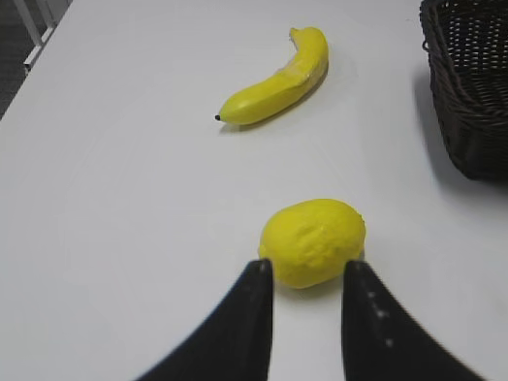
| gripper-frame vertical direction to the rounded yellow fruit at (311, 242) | Down |
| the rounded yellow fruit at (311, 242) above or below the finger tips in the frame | Above |
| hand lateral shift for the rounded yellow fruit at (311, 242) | Right by 5 mm |
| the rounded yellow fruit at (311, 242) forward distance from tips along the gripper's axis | 201 mm |
